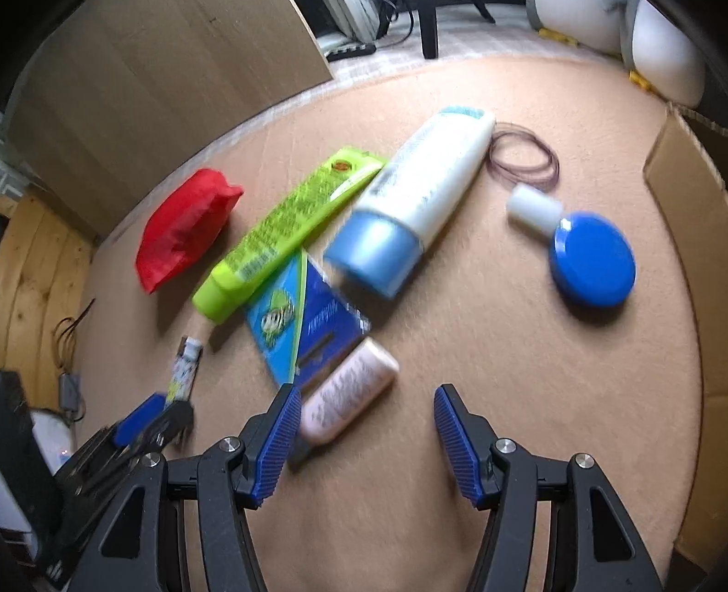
Operator: Check whether the distance from the camera to the spot at [452, 228] is below 400 millimetres.
Robot: yes
Operator: depth from camera for the spot at [414, 306]
Answer in a sentence.
Robot: From where the picture was taken, the spot at [414, 306] is about 140 millimetres away.
Operator: depth check: the spot at [303, 174] beyond the spot at [243, 300]?
Robot: yes
Operator: Under 290 millimetres from the camera, the spot at [260, 520]?
Robot: yes
Operator: Between the spot at [550, 171] and the spot at [335, 143], what's closest to the camera? Answer in a sentence.
Robot: Of the spot at [550, 171] and the spot at [335, 143], the one in front from the camera's view is the spot at [550, 171].
